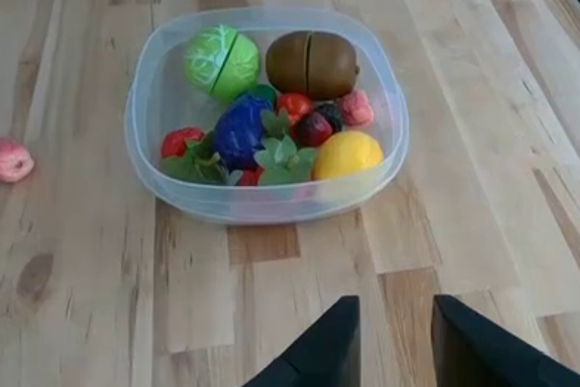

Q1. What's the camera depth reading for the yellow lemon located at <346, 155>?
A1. 28.6 centimetres

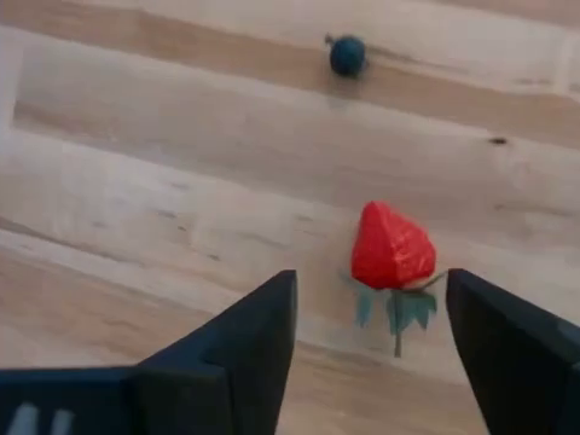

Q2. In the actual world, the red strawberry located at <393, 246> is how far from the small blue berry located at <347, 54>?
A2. 7.7 centimetres

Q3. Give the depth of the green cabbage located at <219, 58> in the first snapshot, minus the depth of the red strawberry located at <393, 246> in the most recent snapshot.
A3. 18.2 centimetres

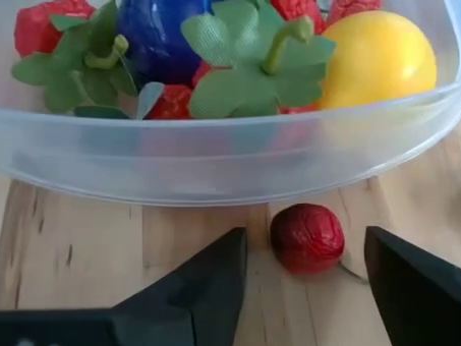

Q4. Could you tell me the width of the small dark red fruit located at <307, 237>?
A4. 2.2 centimetres

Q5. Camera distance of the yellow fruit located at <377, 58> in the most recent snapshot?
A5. 9.3 centimetres

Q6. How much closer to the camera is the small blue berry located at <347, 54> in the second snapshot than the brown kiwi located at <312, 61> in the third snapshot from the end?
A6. 17.8 centimetres

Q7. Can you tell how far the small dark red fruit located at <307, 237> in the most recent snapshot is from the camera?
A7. 9.8 centimetres

